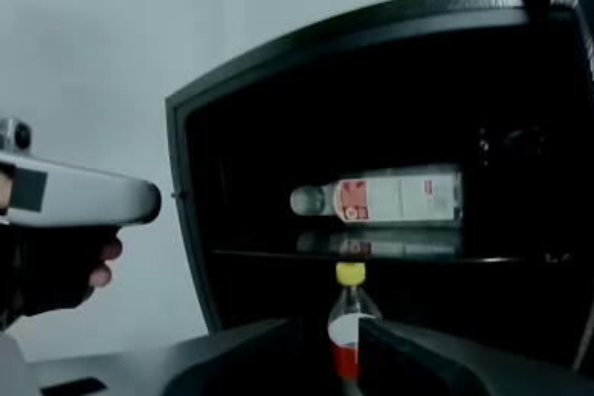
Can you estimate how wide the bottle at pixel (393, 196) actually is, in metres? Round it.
0.05 m
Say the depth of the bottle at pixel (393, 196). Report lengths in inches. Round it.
8 in
